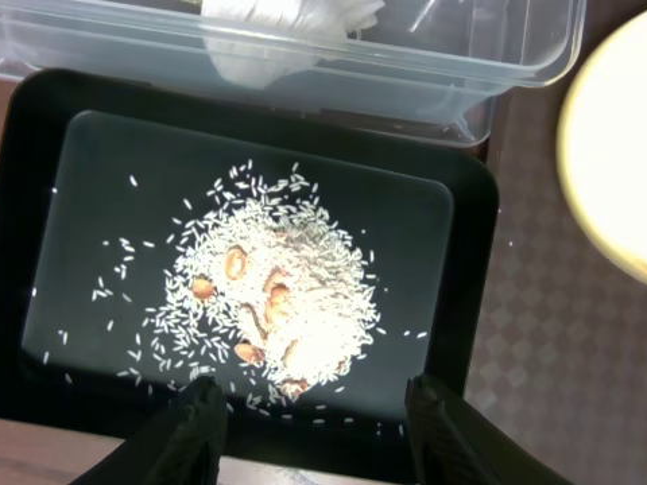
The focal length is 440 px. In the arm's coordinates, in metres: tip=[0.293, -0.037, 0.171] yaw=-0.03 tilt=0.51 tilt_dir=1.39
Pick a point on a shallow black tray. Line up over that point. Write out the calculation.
Shallow black tray: pixel (8, 388)
Spot straight below the gripper: (284, 311)
Gap right in the picture ≈ -0.158 m
Gap up in the picture ≈ -0.045 m
Picture right, in the arm's axes = (cos(yaw), sin(yaw)) = (cos(-0.03), sin(-0.03)) = (1.000, -0.030)
Picture up, in the arm's axes = (-sin(yaw), cos(yaw)) = (0.030, 1.000)
Move = gap right * picture right + gap up * picture up = -0.158 * (1.000, -0.030) + (-0.045) * (0.030, 1.000) = (-0.159, -0.040) m
Goal = tip + move = (0.293, -0.037) + (-0.159, -0.040) = (0.134, -0.077) m
Length of the move = sqrt((-0.159)^2 + (-0.040)^2) = 0.164 m
Lined up already (within 0.02 m)? 0.164 >= 0.02, so no
